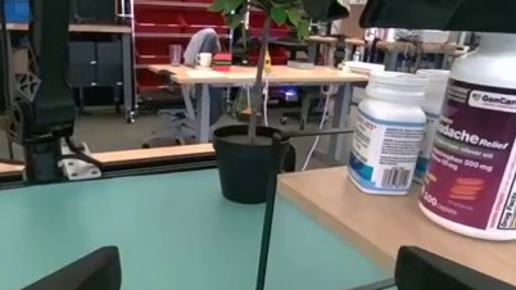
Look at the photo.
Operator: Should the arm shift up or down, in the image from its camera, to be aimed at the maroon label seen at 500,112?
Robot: Up.
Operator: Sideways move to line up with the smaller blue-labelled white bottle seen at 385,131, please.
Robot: Right 10.3 cm.
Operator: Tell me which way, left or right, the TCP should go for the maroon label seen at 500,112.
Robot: Right.
